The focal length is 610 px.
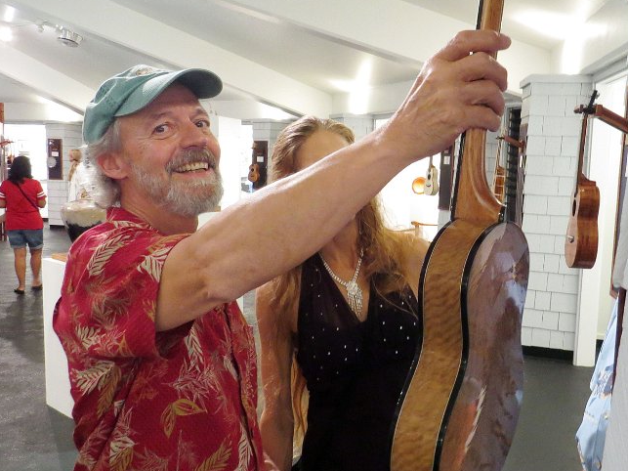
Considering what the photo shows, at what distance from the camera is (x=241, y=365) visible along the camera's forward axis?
1030mm

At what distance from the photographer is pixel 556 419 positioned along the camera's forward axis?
3.73 metres

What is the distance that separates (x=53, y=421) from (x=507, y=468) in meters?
2.64

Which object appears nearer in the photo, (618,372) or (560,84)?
(618,372)

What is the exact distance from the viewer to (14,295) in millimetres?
7205

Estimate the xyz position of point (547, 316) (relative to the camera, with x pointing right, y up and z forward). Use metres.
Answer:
(1.99, -0.69, 5.02)

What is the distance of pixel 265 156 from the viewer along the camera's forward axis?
37.4 feet

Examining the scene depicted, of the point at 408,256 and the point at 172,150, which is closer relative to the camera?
the point at 172,150

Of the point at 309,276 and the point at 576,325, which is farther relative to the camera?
the point at 576,325

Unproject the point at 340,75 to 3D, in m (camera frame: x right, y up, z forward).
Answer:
(0.35, 2.00, 7.81)

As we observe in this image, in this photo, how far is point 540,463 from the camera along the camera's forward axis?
10.3 ft

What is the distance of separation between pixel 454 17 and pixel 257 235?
437 cm

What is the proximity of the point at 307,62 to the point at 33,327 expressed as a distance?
4081 mm

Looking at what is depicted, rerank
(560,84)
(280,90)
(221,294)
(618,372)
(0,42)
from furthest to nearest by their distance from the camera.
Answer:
(0,42) → (280,90) → (560,84) → (221,294) → (618,372)

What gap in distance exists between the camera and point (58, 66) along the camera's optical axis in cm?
1077

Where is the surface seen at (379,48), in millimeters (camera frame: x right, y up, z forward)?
(495, 1389, 4593)

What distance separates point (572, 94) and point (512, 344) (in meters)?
4.60

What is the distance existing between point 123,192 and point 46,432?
10.2ft

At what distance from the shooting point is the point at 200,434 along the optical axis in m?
0.93

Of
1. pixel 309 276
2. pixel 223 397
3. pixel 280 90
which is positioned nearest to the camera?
pixel 223 397

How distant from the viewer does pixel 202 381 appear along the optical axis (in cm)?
94

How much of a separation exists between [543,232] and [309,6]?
102 inches

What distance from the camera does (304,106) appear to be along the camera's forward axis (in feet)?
28.7
